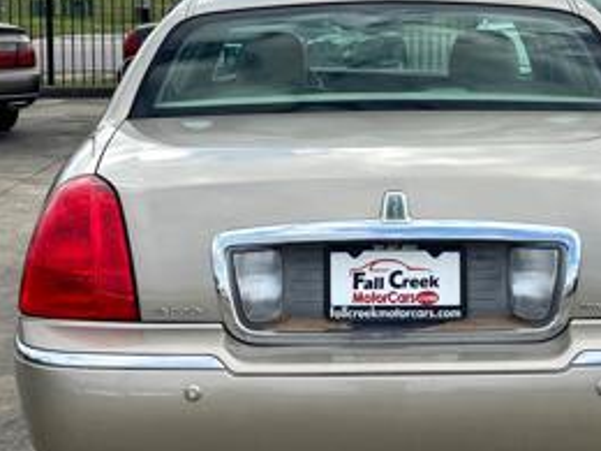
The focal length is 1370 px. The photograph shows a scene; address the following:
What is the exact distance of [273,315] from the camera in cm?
294

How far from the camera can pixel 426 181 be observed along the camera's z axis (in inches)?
115

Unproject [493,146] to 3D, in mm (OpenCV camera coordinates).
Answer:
(439, -179, 3101)

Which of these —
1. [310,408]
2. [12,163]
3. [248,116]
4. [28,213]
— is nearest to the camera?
[310,408]

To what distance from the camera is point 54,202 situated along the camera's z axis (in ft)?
10.3

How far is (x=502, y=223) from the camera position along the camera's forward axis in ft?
9.48

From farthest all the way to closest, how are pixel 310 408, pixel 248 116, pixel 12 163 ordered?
pixel 12 163 → pixel 248 116 → pixel 310 408

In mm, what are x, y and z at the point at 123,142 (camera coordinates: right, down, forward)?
(-433, -205, 3383)

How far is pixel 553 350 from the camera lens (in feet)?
9.53

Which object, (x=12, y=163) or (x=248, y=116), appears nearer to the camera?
(x=248, y=116)

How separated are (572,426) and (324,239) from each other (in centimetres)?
65

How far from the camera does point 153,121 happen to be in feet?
11.9

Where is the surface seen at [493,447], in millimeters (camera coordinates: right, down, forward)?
(405, 465, 2893)

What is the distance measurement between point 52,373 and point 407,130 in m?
1.00

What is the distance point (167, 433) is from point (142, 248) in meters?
0.39

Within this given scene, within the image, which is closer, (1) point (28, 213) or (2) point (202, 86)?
(2) point (202, 86)

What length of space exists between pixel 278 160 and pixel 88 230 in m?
0.44

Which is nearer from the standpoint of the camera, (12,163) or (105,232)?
(105,232)

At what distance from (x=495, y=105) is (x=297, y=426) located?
1.17 metres

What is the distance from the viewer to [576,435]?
2.89 metres

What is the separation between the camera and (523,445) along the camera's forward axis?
2891 millimetres

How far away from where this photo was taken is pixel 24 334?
3104 millimetres

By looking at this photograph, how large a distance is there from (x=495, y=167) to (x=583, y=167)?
20cm
